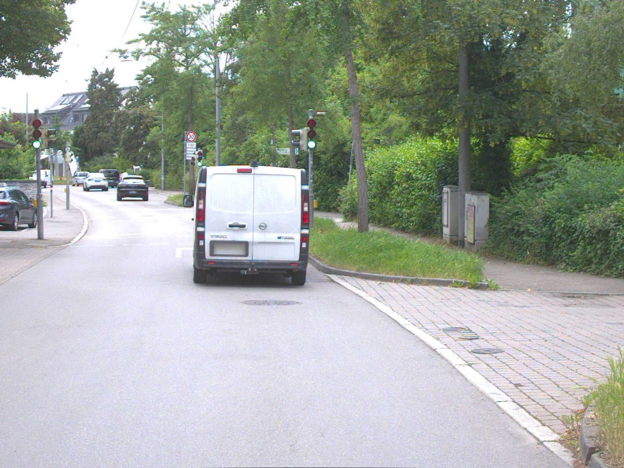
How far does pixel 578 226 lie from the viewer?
82.3ft

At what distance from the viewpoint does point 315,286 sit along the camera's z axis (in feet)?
69.8

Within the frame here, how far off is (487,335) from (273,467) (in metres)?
7.42

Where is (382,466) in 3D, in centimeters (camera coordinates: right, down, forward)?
(40, 132, 765)

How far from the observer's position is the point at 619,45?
21.7 metres

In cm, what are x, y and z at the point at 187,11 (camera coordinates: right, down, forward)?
(-726, -1280, 7748)

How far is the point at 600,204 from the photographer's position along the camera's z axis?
24738mm

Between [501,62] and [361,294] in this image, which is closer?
[361,294]

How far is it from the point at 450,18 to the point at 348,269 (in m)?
8.02

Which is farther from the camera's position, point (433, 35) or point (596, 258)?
point (433, 35)

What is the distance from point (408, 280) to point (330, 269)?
3.24 m

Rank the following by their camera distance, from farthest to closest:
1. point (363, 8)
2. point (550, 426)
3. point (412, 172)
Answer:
point (412, 172), point (363, 8), point (550, 426)

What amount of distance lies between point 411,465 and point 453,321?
27.5 feet

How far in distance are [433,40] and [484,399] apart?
69.0 feet

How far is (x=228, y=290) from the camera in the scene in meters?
19.9

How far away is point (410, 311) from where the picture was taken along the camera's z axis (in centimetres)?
1741

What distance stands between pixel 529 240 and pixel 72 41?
12329mm

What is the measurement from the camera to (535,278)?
74.8 ft

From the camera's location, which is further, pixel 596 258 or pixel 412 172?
pixel 412 172

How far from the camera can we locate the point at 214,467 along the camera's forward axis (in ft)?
24.8

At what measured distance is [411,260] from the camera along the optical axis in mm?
22878

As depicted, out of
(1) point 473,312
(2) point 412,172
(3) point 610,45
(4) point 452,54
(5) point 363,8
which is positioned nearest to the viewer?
(1) point 473,312

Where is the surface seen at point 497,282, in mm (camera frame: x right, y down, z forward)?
(2980, 769, 21525)
